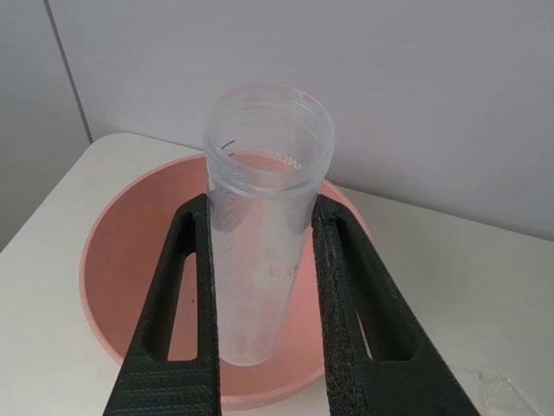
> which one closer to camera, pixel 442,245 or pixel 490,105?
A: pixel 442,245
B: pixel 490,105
B
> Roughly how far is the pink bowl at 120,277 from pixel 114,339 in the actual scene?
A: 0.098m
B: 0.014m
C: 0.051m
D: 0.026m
C
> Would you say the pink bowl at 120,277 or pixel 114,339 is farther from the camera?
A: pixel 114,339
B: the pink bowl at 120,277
B
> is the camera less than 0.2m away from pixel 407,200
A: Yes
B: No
B
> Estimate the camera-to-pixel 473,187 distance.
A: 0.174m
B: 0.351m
B
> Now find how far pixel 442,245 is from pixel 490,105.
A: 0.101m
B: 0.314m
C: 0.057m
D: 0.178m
A
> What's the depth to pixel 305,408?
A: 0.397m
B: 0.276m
B
